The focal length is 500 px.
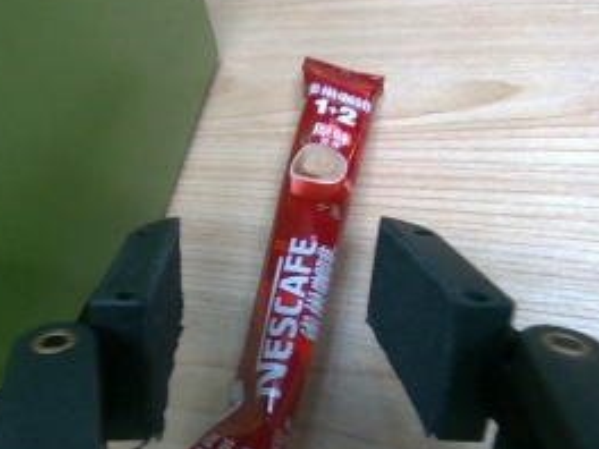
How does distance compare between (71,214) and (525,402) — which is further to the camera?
(71,214)

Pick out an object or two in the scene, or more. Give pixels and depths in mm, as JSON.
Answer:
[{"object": "coffee stick", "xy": [305, 295], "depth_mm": 111}]

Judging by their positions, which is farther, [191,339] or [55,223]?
[191,339]

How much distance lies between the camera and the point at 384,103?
167 mm

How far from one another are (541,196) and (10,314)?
0.433ft

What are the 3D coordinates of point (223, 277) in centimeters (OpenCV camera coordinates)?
(-2.1, 1.5, 13.5)

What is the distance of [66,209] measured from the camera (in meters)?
0.10

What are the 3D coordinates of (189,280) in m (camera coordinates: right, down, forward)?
(-0.031, 0.016, 0.136)

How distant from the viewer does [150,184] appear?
135 millimetres

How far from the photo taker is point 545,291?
12.6cm

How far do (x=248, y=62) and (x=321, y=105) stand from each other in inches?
2.02

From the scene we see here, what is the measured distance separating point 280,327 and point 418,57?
114 mm

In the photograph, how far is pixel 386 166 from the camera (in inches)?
5.99

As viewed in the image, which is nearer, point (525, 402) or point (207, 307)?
point (525, 402)

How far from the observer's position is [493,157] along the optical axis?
150 mm

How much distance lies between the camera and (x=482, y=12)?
18.6 cm

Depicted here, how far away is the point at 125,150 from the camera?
11.9 cm

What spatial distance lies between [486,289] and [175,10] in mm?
118
